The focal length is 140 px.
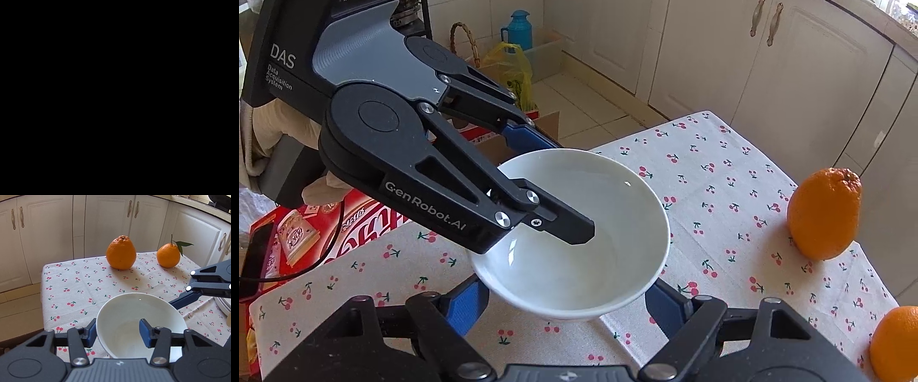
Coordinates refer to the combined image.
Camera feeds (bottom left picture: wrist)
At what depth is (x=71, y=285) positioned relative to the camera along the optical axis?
0.987 feet

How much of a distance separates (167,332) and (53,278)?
0.980ft

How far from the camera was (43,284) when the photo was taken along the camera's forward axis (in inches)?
11.71

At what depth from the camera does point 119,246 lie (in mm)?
325

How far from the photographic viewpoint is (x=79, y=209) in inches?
30.18

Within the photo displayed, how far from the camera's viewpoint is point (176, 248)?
0.385 metres

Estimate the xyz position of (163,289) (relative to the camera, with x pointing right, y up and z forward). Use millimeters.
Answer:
(124, -1, 335)

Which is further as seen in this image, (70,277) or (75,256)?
(75,256)

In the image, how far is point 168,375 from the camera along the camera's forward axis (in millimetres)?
41

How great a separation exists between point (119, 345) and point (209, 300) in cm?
31.0

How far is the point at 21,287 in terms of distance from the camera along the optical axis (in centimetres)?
90.4

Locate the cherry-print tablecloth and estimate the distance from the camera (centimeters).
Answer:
(85, 285), 30.7 centimeters

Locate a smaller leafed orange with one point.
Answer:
[168, 255]

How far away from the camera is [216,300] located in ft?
0.971

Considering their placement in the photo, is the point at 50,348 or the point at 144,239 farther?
the point at 144,239

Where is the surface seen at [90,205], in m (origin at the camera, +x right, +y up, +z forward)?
(-0.171, 0.559, 0.781)

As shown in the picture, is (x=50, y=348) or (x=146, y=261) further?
(x=146, y=261)

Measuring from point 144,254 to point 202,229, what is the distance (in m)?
0.707

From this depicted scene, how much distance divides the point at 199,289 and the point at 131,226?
39.90 inches

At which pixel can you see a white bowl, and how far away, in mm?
[124, 321], 174 mm
